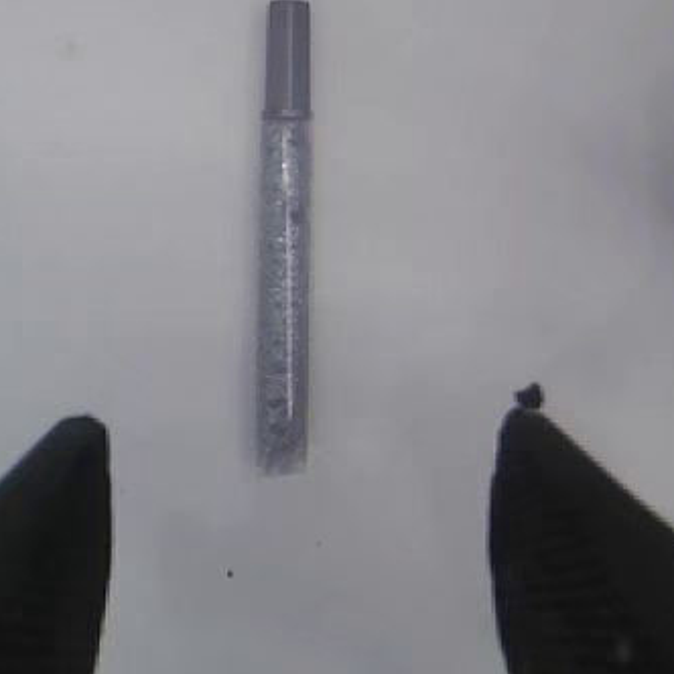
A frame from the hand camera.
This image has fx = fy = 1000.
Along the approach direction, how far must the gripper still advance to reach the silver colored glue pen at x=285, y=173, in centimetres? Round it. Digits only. 16
